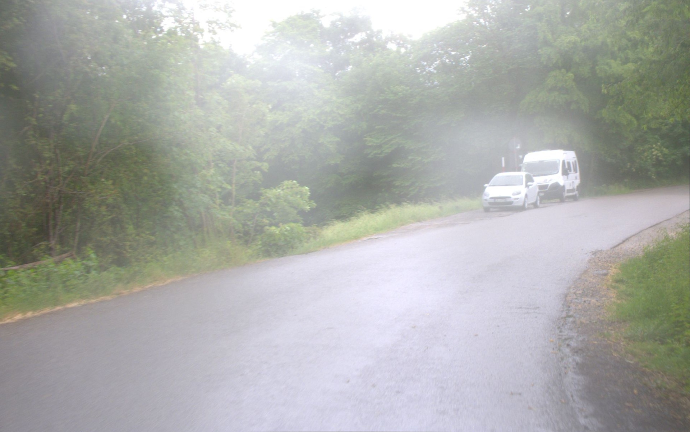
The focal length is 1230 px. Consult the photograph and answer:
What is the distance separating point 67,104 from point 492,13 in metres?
53.3

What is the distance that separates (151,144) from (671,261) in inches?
545

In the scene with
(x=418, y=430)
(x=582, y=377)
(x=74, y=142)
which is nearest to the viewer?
(x=418, y=430)

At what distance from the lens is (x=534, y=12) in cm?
7523

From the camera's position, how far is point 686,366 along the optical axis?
1125 cm

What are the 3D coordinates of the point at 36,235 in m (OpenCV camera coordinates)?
(-6.19, 0.49, 24.87)

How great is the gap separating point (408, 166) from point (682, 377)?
2702 inches

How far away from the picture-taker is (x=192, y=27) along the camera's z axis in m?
32.1

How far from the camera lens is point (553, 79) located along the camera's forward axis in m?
75.1

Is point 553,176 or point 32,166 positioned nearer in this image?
point 32,166

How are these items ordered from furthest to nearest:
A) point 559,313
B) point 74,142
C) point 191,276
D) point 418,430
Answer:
point 74,142, point 191,276, point 559,313, point 418,430

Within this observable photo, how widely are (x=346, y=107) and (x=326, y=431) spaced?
71454 mm

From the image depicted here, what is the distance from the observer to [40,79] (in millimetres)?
26517

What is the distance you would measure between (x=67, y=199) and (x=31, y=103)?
7.56 ft

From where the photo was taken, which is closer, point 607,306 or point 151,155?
point 607,306

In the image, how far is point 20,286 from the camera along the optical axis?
57.6 ft

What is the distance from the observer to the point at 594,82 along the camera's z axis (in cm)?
7642

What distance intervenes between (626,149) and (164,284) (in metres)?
60.4

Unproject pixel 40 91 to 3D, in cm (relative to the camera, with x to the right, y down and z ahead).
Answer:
(-646, -254, 2631)

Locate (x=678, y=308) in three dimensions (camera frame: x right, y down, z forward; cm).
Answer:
(401, 115, 1473)

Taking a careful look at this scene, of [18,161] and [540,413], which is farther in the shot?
[18,161]

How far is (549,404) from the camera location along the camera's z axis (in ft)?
29.3

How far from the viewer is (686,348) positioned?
12062 millimetres
